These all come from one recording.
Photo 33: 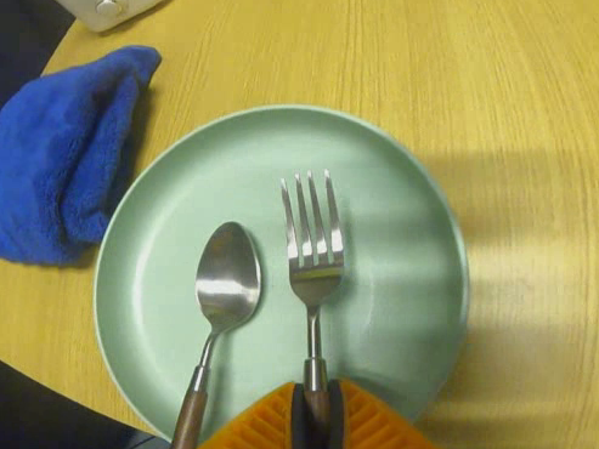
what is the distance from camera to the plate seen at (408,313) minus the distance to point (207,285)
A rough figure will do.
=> -4 centimeters
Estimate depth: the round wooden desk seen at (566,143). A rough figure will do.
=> 17 centimeters
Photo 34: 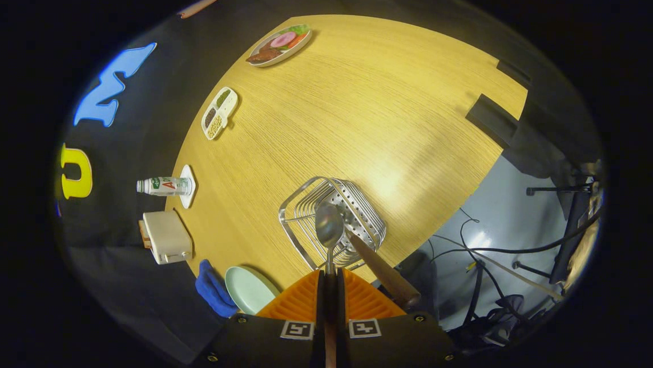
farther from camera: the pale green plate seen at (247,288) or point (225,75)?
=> point (225,75)
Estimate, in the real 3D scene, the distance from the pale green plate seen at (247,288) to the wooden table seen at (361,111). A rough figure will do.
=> 49 centimeters
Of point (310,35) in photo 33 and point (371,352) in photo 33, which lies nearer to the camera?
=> point (371,352) in photo 33
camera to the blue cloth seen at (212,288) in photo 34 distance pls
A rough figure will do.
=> 37 centimeters
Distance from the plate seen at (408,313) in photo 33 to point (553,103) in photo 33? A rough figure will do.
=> 16 centimeters
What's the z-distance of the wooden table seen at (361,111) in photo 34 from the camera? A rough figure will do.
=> 27 centimeters
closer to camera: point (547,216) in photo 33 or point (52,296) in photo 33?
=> point (547,216) in photo 33
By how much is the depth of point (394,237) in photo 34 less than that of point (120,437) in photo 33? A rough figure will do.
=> 66 centimeters
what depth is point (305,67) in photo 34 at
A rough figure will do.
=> 34 centimeters
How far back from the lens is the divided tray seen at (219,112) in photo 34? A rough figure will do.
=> 45 centimeters
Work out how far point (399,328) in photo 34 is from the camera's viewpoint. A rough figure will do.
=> 5 centimeters
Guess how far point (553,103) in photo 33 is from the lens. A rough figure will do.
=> 18 centimeters
